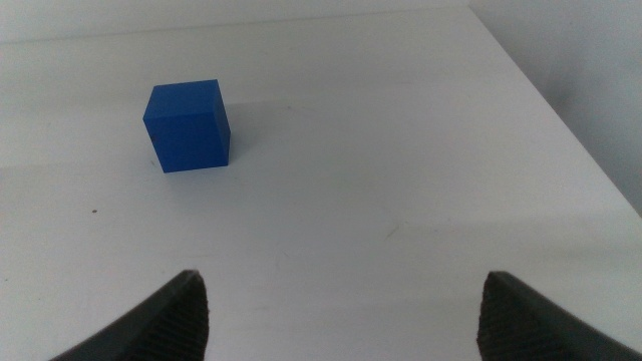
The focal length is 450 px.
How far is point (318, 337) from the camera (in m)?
0.25
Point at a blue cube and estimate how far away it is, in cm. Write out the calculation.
Position in the image: (184, 118)
Endpoints: (182, 83), (191, 168)
Span in pixels = sqrt((191 - 182)**2 + (168 - 83)**2) = 85 px
Physical span ~ 6.9 cm
Distance = focal length * physical span / span in pixels = 450 * 6.9 / 85 = 36.5 cm
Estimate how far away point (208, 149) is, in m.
0.36
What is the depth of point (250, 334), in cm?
25.4
